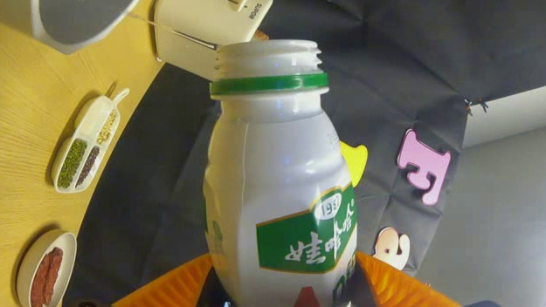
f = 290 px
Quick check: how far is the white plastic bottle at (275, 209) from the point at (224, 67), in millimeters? 53 mm
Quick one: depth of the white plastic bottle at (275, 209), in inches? 3.3 in
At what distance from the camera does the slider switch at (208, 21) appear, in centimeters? 42.2 cm
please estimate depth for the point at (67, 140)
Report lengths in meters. 0.344 m
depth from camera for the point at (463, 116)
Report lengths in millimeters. 1373 mm
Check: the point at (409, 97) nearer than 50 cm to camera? no
